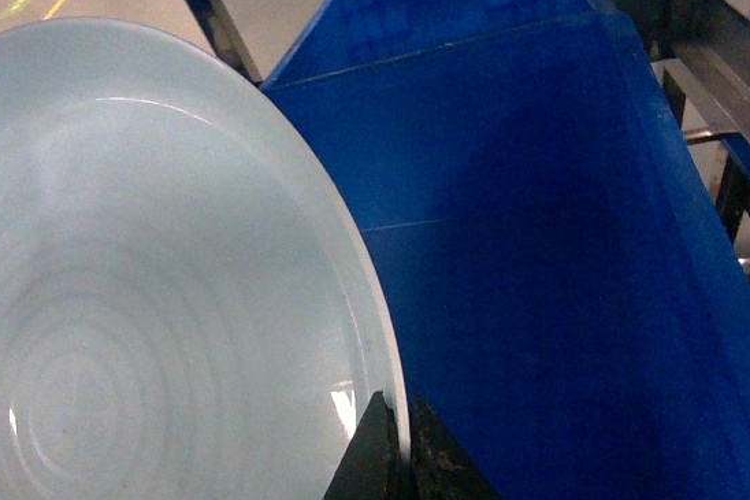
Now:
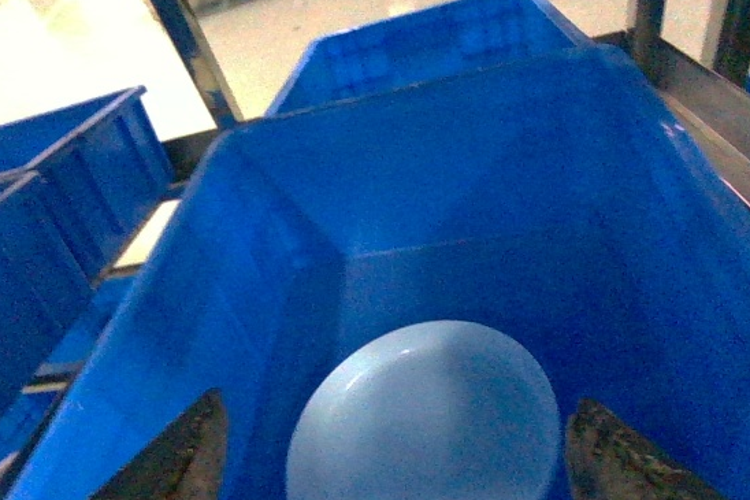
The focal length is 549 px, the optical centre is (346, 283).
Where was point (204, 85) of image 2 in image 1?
[219, 43]
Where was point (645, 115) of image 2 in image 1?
[636, 96]
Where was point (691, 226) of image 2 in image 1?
[666, 222]
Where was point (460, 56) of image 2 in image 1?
[483, 10]
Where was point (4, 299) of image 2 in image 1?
hidden
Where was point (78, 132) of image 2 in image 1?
hidden
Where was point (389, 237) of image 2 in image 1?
[390, 210]
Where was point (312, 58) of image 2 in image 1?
[326, 14]
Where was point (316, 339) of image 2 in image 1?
hidden
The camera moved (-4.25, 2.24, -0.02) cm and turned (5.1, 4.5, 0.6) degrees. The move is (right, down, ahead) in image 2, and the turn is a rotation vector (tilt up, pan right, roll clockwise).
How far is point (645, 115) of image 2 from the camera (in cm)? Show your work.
Match in image 1: (636, 96)
Lens distortion: small
Corrected for the turn = (636, 96) rotated by (-5.1, -4.5, -0.6) degrees = (575, 152)
Shift in x = 575 − 645 = -70 px
Pixels from centre = 575 − 346 = 229 px
Depth = (focal length × move right − pixels from centre × move ahead) / shift = (549 × (-4.25) − 229 × (-0.02)) / (-70) = (-2333.25 − (-4.58)) / (-70) = -2328.67 / (-70) = 33.3 cm
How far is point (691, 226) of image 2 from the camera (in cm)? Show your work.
Match in image 1: (666, 222)
Lens distortion: small
Corrected for the turn = (666, 222) rotated by (-5.1, -4.5, -0.6) degrees = (609, 270)
Shift in x = 609 − 691 = -82 px
Pixels from centre = 609 − 346 = 263 px
Depth = (focal length × move right − pixels from centre × move ahead) / shift = (549 × (-4.25) − 263 × (-0.02)) / (-82) = (-2333.25 − (-5.26)) / (-82) = -2327.99 / (-82) = 28.4 cm
